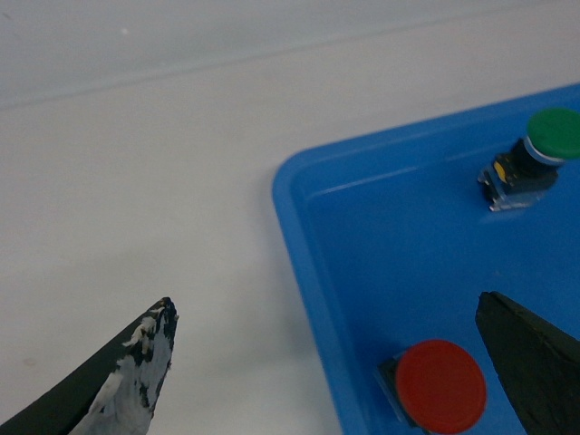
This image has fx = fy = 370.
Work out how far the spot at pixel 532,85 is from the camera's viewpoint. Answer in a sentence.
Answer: Seen from the camera, the spot at pixel 532,85 lies at a depth of 34.0 cm.
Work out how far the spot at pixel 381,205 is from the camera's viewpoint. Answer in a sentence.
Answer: Seen from the camera, the spot at pixel 381,205 lies at a depth of 28.2 cm.
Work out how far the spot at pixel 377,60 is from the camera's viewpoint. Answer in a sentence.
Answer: Seen from the camera, the spot at pixel 377,60 lies at a depth of 36.1 cm.
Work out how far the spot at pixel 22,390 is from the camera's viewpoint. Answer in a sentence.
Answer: Seen from the camera, the spot at pixel 22,390 lies at a depth of 23.3 cm.
